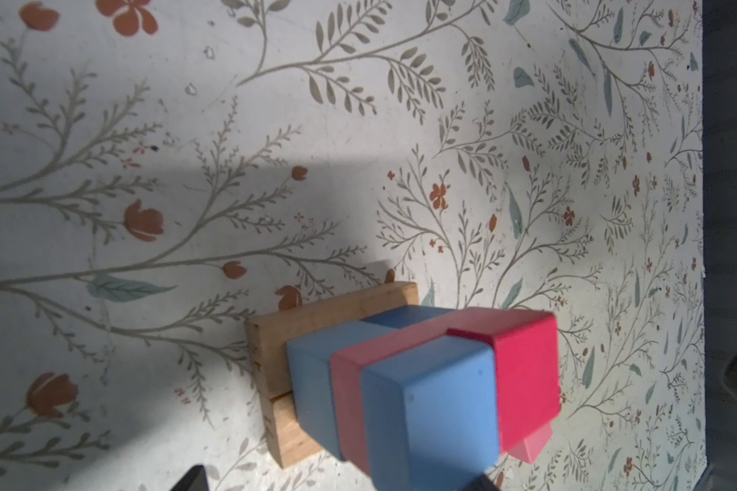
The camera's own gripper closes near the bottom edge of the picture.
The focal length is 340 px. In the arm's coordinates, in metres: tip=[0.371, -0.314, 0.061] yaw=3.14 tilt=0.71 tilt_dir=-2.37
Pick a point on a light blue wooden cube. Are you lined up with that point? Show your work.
Light blue wooden cube: pixel (428, 389)
Spot straight below the gripper: (283, 443)
Offset right in the image ≈ 0.005 m
Offset up in the image ≈ 0.032 m
Image right, in the arm's axes = (cos(yaw), sin(yaw)) = (cos(3.14), sin(3.14)) = (-1.000, 0.002)
Image up, in the arm's axes = (-sin(yaw), cos(yaw)) = (-0.002, -1.000)
Move = offset right × image right + offset up × image up = 0.005 × (-1.000, 0.002) + 0.032 × (-0.002, -1.000) = (-0.005, -0.032) m
Goal = tip + move = (0.371, -0.314) + (-0.005, -0.032) = (0.366, -0.346) m
Length of the move = √((-0.005)² + (-0.032)²) = 0.032 m
Lined up (within 0.02 m)? 0.032 ≥ 0.02, so no
